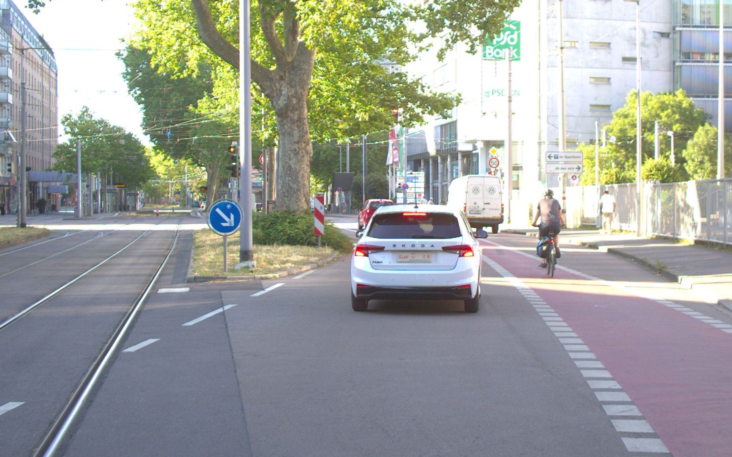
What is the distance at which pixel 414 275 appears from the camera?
1741 cm

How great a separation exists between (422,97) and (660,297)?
26.8 m

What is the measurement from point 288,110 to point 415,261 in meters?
20.8

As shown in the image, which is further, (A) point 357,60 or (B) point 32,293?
(A) point 357,60

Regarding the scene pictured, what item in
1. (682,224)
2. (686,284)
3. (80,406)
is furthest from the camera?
(682,224)

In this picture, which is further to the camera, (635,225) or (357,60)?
(635,225)

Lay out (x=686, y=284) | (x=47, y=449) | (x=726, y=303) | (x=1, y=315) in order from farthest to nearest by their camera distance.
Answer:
(x=686, y=284) > (x=726, y=303) > (x=1, y=315) > (x=47, y=449)

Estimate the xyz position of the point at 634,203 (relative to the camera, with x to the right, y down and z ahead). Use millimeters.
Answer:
(11223, -1040, 57249)

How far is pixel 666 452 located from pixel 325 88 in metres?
36.3

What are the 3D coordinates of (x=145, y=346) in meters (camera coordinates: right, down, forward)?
(-2.27, 1.21, 14.12)

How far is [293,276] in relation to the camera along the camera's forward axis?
2559 centimetres

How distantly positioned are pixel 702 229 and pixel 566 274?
1691 cm

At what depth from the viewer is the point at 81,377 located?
11741mm

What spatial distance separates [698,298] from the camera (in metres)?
22.2

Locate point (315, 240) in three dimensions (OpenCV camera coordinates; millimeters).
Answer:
(-1338, 329, 36347)

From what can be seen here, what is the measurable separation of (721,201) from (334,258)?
14.5 meters

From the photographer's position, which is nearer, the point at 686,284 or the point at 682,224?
the point at 686,284

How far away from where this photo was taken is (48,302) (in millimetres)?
20300

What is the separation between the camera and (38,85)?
61.9 metres

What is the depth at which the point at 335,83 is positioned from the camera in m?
44.0

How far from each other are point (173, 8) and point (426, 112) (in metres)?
12.9

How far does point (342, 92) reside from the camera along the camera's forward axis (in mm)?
43748

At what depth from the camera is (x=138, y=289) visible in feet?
75.7
